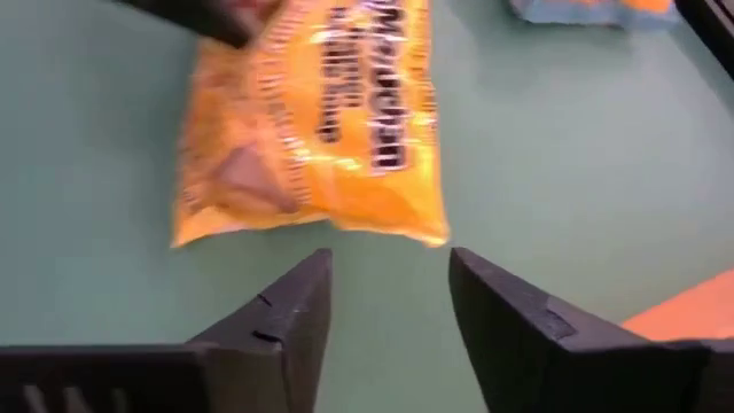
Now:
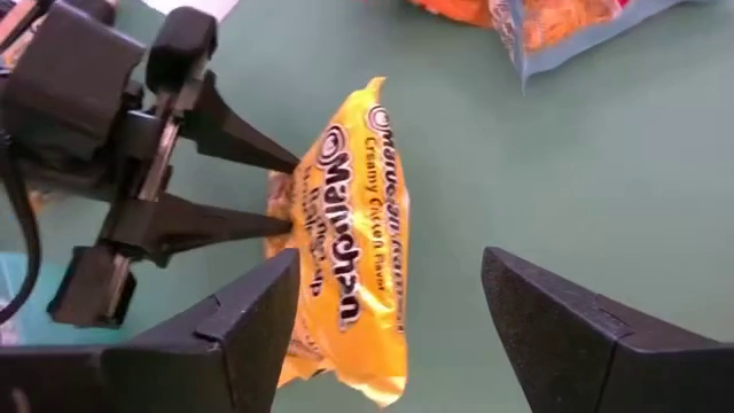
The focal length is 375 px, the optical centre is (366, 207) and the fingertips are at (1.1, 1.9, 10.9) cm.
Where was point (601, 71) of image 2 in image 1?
[561, 47]
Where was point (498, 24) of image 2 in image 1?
out of view
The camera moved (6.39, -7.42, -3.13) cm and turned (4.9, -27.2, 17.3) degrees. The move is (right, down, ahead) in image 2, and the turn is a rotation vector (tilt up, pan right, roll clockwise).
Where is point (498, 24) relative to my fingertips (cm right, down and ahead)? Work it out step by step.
In image 1: out of view, so can't triangulate
Estimated depth ≈ 21.3 cm
Right of the camera = (x − centre x) × depth / focal length = (498 − 366) × 21.3 / 375 = 7.5 cm
Down from the camera = (y − centre y) × depth / focal length = (24 − 207) × 21.3 / 375 = -10.4 cm
From the fingertips = (right, down, depth) − fingertips = (7.5, -10.4, 21.3) − (1.1, 1.9, 10.9) = (6.4, -12.3, 10.4) cm
If I closed now, would that point be between the fingertips? no
